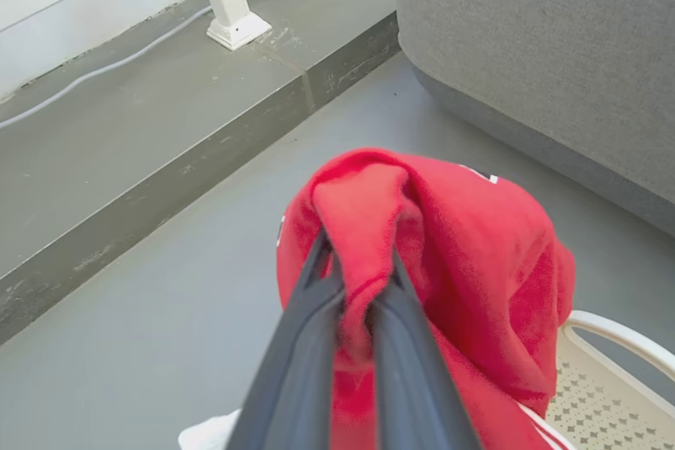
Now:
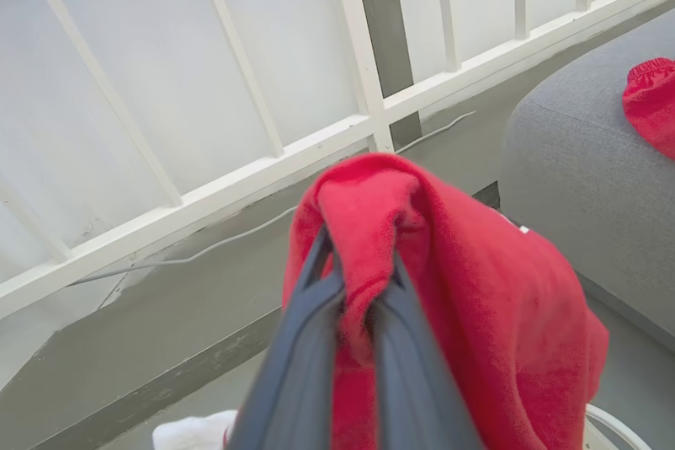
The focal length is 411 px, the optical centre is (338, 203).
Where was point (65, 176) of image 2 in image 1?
out of view
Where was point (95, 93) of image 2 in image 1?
out of view
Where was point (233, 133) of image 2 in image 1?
out of view
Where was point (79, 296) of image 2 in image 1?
out of view
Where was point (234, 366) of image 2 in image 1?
[19, 330]
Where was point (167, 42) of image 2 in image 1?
out of view
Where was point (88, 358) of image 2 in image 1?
out of view
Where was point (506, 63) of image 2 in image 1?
out of view
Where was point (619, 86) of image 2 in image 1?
out of view
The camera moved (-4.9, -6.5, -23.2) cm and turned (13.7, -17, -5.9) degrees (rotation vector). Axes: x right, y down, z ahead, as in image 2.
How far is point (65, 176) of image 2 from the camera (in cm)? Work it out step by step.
Same point in image 1: out of view, so can't triangulate
Depth ≈ 81.1 cm
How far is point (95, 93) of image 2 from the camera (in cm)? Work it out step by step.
Same point in image 1: out of view, so can't triangulate
Depth ≈ 77.5 cm
